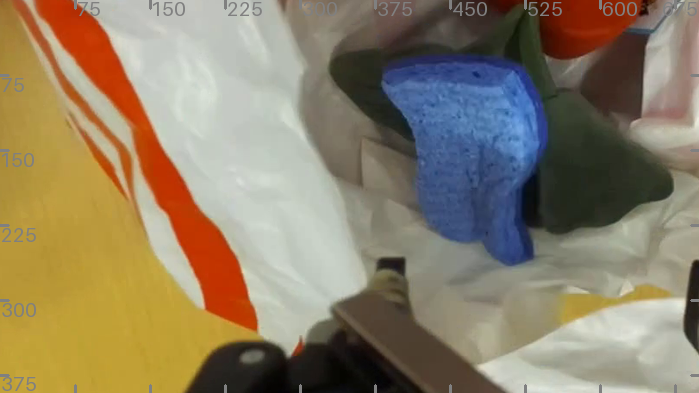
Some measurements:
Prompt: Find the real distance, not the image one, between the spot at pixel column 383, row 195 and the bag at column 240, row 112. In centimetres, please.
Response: about 18.8 cm

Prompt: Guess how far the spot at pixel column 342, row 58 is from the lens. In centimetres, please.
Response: about 31.7 cm

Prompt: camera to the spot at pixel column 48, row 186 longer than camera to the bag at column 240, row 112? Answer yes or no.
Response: yes

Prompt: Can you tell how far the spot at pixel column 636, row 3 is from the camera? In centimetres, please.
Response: about 24.8 cm

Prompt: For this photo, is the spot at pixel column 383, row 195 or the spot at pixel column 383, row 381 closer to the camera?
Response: the spot at pixel column 383, row 381

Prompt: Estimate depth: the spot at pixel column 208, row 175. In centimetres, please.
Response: about 18.1 cm

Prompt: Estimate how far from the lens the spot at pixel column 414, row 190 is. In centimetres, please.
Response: about 34.3 cm

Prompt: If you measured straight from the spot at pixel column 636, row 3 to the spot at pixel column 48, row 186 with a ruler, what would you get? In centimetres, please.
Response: about 35.3 cm

